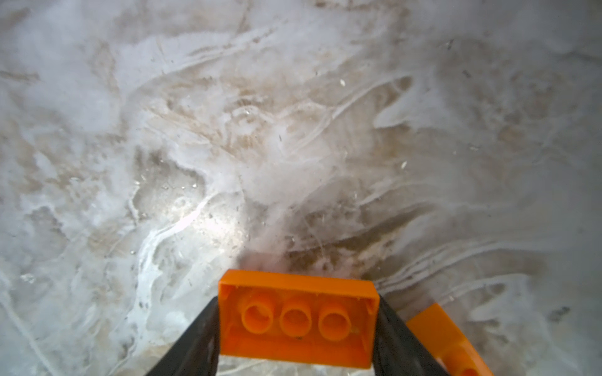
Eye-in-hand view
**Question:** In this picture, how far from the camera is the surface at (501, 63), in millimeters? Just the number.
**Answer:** 80

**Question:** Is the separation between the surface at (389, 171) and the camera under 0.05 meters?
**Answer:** nope

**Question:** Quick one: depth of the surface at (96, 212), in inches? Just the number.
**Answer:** 3.9

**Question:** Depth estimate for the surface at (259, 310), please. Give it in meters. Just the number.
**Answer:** 0.085

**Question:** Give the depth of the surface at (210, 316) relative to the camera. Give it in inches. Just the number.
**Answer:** 3.1

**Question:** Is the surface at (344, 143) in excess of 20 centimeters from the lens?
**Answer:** nope

